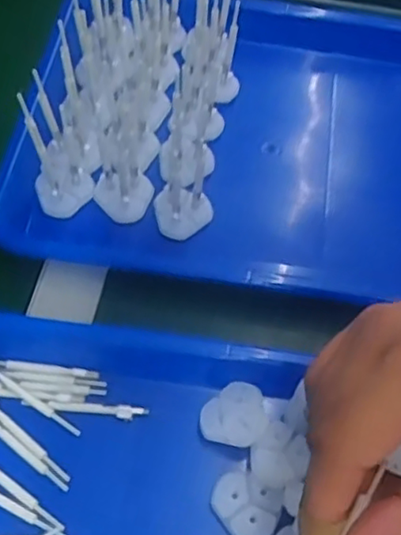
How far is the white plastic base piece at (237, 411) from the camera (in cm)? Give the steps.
Opposite edges: (199, 414), (268, 414)
True span ≈ 3.7 cm
Apparent span = 268 - 199 = 69 px
Focal length ≈ 630 px
Depth = focal length · true span / apparent span = 630 · 3.7 / 69 = 33.8 cm
